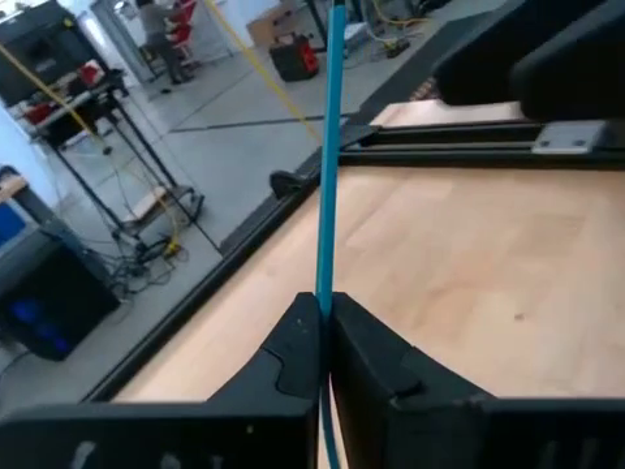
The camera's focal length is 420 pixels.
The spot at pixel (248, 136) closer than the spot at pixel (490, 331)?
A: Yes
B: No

B

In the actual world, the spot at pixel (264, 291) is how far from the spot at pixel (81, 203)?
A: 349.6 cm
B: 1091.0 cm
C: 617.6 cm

A

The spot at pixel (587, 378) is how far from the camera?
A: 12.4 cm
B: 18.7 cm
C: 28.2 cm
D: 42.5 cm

C

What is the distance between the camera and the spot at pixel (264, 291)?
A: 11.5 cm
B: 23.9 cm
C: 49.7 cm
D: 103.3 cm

C

